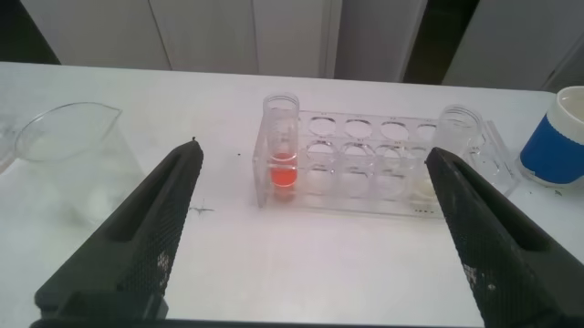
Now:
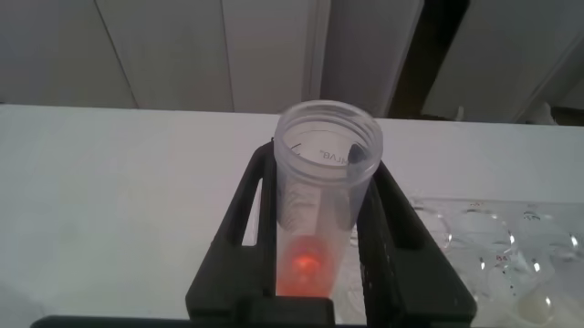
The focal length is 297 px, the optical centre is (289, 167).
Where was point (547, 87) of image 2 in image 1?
[565, 70]
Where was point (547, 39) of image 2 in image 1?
[565, 23]
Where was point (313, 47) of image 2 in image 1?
[329, 31]
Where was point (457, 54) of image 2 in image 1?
[473, 38]
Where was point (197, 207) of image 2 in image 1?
[231, 130]
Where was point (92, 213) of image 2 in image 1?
[168, 131]
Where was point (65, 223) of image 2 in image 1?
[153, 136]
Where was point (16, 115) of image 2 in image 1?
[115, 75]
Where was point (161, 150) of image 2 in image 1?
[208, 98]
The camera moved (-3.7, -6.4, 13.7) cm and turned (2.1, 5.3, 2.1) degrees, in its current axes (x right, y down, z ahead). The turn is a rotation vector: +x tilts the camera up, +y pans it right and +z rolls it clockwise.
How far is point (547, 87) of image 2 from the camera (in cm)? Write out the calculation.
Same point in image 1: (565, 70)
Lens distortion: small
With the camera's turn undone = (565, 70) rotated by (-2.1, -5.3, -2.1) degrees = (512, 80)
Shift in x = 512 − 547 = -35 px
Pixels from centre = 512 − 289 = 223 px
Depth = (focal length × move right − pixels from centre × move ahead) / shift = (297 × (-3.7) − 223 × 13.7) / (-35) = (-1098.9 − 3055.1) / (-35) = -4154 / (-35) = 118.7 cm
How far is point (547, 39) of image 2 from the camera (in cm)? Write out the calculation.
Same point in image 1: (565, 23)
Lens distortion: small
With the camera's turn undone = (565, 23) rotated by (-2.1, -5.3, -2.1) degrees = (509, 38)
Shift in x = 509 − 547 = -38 px
Pixels from centre = 509 − 289 = 220 px
Depth = (focal length × move right − pixels from centre × move ahead) / shift = (297 × (-3.7) − 220 × 13.7) / (-38) = (-1098.9 − 3014) / (-38) = -4112.9 / (-38) = 108.2 cm
